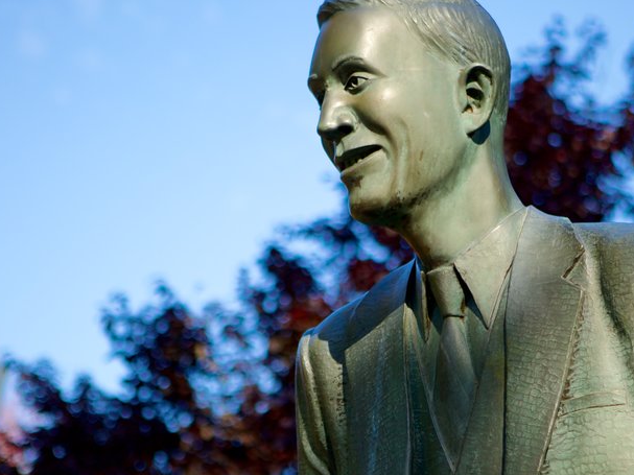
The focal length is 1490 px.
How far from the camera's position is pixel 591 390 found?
3.15m

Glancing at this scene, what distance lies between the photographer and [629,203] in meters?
12.8

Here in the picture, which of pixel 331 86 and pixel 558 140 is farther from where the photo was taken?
pixel 558 140

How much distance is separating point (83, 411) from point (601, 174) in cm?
560

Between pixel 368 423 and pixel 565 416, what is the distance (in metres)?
0.55

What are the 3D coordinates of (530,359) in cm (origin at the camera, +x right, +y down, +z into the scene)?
(46, 26, 319)

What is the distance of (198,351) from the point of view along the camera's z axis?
1529cm

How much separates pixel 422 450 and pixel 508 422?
0.89 feet

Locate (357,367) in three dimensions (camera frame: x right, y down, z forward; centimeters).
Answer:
(10, 32, 361)

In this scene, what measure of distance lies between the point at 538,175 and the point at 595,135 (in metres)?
0.86

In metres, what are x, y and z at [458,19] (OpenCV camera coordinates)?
(0.33, -0.51, 3.49)

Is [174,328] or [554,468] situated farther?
[174,328]

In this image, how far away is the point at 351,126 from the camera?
3434mm

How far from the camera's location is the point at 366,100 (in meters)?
3.42

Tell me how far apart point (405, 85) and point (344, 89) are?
156 mm

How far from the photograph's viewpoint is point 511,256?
134 inches

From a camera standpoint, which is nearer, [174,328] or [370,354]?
[370,354]

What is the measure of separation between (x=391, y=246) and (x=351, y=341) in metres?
9.54

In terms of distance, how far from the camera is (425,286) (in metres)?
3.49

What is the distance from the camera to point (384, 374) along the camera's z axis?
3.51 metres

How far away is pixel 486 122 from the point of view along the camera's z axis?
11.5ft
